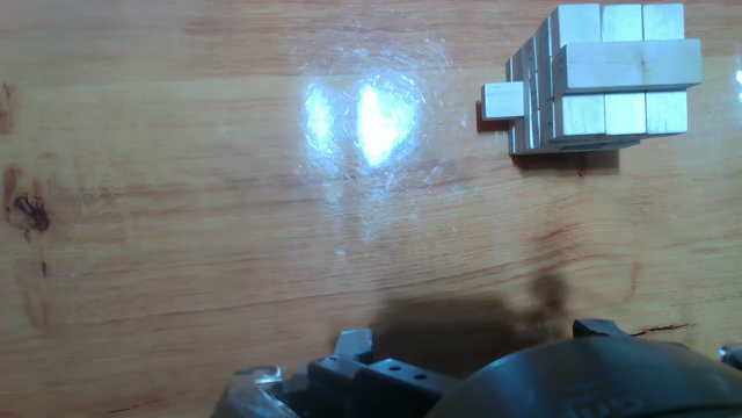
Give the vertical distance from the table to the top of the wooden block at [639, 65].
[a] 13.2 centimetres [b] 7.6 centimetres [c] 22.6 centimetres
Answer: a
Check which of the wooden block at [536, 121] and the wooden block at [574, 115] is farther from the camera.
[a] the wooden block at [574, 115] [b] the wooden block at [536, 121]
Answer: b
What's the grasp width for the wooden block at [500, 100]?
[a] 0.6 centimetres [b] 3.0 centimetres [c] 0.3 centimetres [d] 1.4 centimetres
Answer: b
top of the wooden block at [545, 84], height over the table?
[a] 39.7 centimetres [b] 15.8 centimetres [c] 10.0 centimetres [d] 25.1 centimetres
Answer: c
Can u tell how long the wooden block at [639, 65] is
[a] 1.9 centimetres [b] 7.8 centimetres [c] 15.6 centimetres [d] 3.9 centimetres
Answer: b
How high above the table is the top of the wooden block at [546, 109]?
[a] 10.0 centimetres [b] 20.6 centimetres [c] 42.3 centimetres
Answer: a
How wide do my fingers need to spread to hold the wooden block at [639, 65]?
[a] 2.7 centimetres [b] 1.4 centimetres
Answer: a
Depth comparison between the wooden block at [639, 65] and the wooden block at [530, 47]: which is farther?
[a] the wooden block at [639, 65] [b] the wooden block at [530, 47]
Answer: b
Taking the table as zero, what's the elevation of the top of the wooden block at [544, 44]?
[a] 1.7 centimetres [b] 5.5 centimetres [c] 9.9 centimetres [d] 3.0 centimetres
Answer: c
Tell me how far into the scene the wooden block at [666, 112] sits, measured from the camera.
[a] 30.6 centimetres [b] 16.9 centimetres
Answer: a
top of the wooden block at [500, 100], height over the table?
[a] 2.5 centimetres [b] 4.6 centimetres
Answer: b
